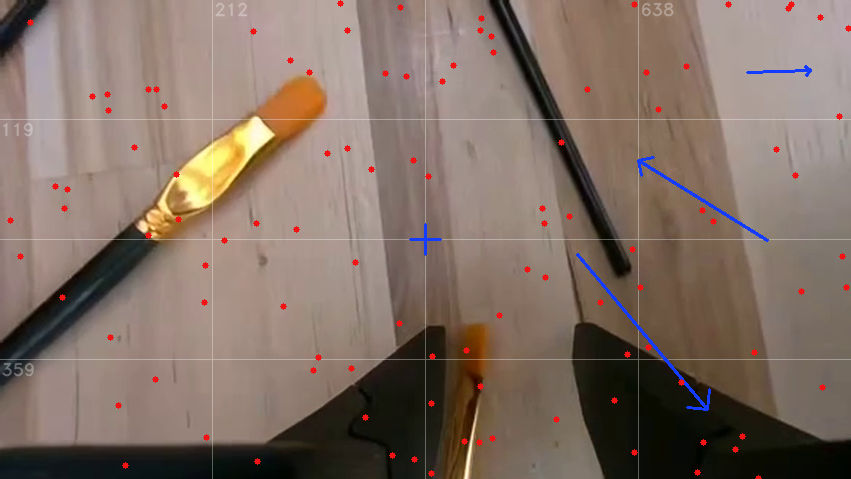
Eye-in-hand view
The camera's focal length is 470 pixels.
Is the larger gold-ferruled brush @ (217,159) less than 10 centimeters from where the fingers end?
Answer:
Yes
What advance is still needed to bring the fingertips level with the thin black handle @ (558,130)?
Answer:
2.8 centimeters
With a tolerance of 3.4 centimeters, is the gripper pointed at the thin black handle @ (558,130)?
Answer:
No
